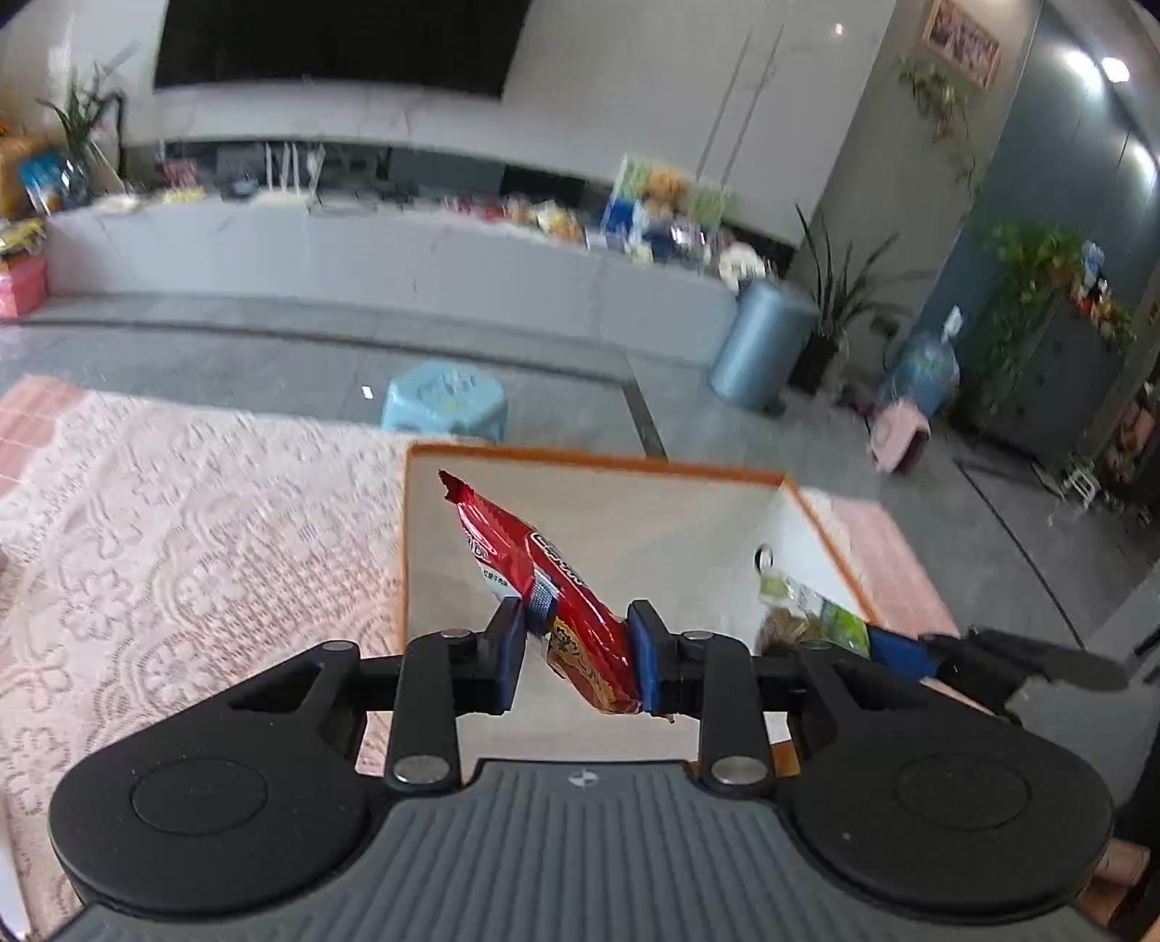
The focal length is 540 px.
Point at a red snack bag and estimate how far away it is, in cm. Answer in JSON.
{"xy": [517, 561], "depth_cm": 14.7}
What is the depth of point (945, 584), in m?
1.313
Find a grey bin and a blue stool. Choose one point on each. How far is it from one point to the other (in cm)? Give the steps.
Grey bin: pixel (775, 322), depth: about 151.6 cm
Blue stool: pixel (433, 397), depth: about 101.3 cm
Gap across the image: about 93.0 cm
Depth gap = 151.6 - 101.3 = 50.3 cm
Straight-line distance = sqrt(gap across the image^2 + depth gap^2) = sqrt(93.0^2 + 50.3^2) = 105.7 cm
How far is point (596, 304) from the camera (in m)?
1.640
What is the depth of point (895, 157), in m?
1.568
